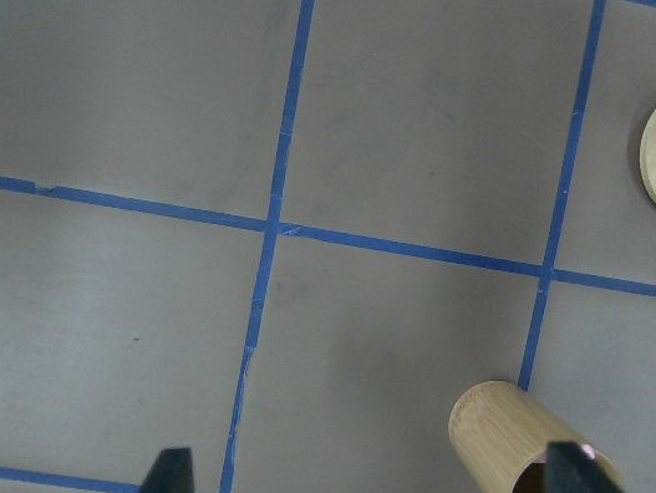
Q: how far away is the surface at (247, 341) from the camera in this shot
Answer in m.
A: The camera is 0.485 m from the surface at (247, 341).
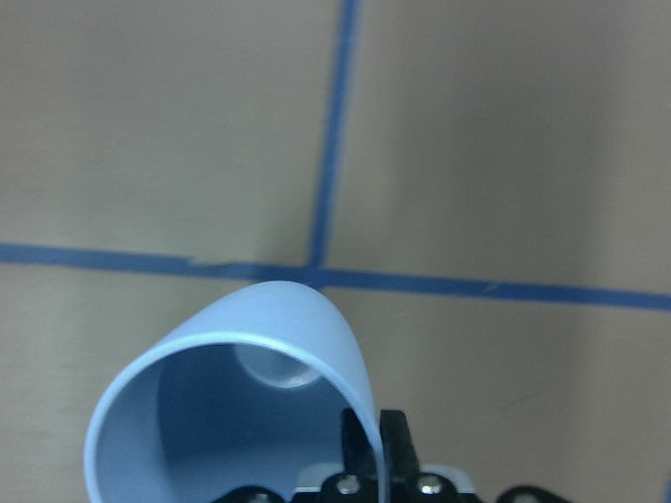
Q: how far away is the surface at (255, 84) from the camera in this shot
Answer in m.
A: The camera is 0.274 m from the surface at (255, 84).
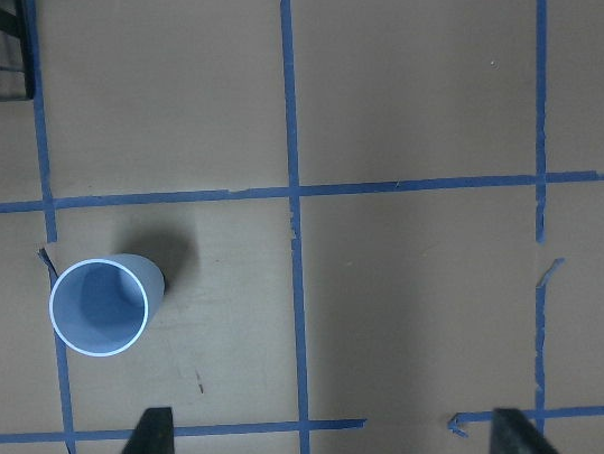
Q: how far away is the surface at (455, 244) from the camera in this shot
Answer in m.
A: The camera is 0.518 m from the surface at (455, 244).
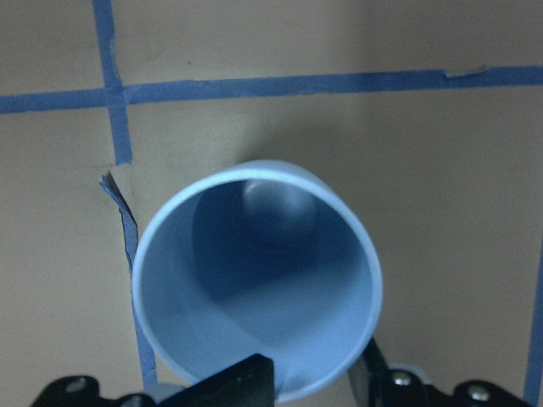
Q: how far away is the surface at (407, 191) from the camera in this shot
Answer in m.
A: The camera is 0.219 m from the surface at (407, 191).
